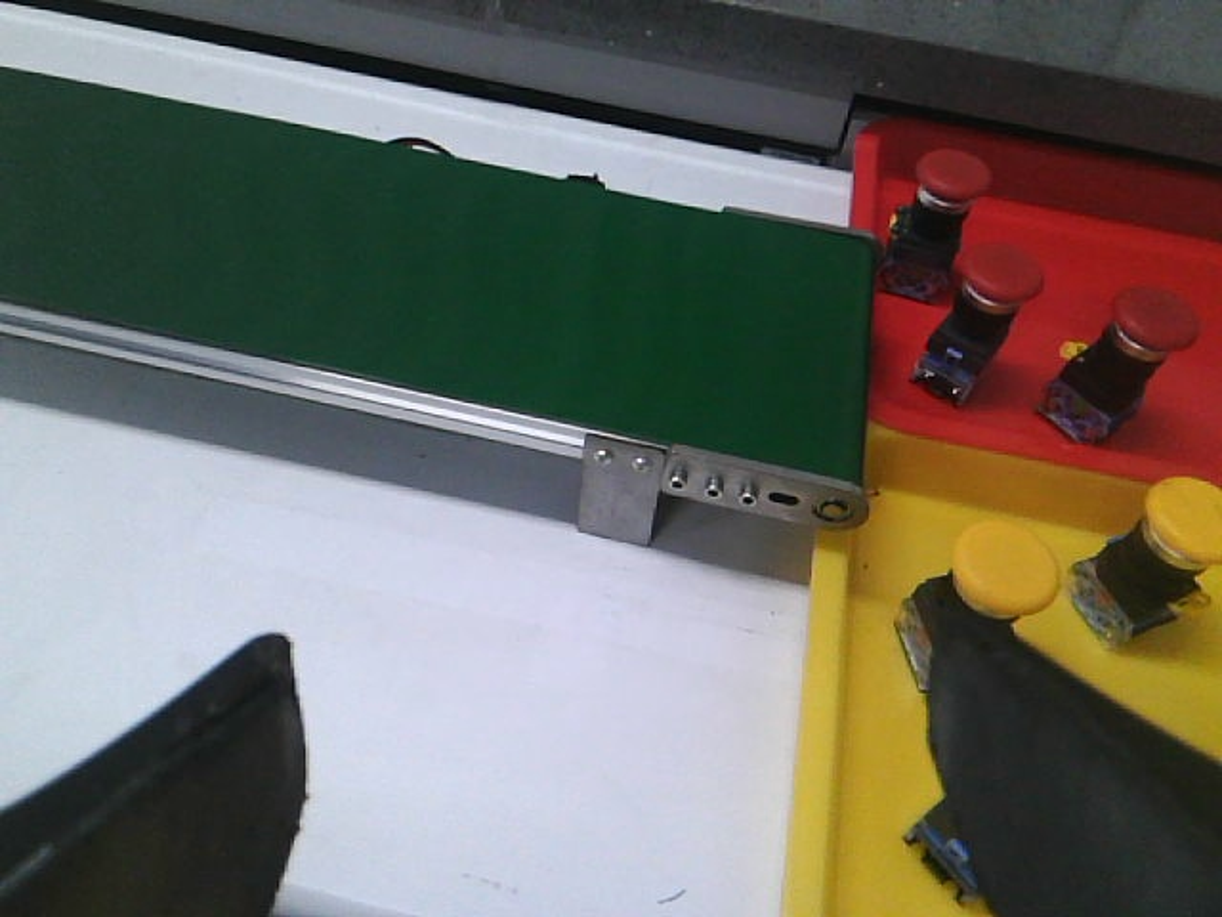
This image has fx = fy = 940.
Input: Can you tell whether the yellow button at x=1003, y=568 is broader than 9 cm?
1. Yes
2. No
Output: 2
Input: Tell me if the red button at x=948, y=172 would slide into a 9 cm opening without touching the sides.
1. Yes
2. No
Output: 1
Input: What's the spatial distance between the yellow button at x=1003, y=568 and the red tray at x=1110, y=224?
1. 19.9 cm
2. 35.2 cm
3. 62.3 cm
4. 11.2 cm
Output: 2
